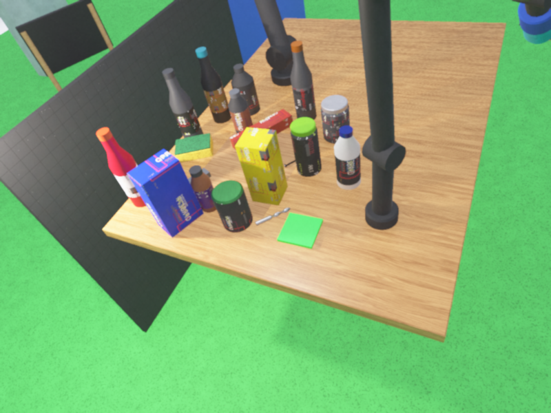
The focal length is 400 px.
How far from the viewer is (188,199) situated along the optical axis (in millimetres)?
959

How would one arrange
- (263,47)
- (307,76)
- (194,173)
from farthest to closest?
(263,47), (307,76), (194,173)

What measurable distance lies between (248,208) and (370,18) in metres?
0.51

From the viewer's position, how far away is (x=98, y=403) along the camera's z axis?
1.57 m

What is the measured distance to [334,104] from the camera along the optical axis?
1.04m

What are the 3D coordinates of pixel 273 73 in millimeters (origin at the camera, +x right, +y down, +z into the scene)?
(-6, -447, 1352)

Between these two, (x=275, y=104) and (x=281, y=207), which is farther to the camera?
(x=275, y=104)

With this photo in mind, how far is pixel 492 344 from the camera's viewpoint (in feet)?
4.79

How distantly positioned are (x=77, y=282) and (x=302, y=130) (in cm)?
157.5

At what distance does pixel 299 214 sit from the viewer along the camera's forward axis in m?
0.95

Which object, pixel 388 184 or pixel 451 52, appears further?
pixel 451 52

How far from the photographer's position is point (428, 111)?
113.4 cm

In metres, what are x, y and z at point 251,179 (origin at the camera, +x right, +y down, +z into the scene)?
(-0.056, -0.064, 0.951)

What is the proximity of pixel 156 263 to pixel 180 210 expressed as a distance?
0.82m

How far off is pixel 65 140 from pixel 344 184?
2.731 ft

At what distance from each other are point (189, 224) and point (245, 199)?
0.18 m

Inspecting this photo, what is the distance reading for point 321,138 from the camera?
113.8 centimetres

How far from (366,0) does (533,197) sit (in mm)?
1719

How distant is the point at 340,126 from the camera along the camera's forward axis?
3.480 feet

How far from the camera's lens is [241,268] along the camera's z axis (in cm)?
88.8

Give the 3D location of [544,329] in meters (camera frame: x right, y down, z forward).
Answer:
(0.977, 0.447, 1.464)

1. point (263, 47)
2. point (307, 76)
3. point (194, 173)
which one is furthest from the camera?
point (263, 47)

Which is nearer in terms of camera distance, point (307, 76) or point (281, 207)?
point (281, 207)
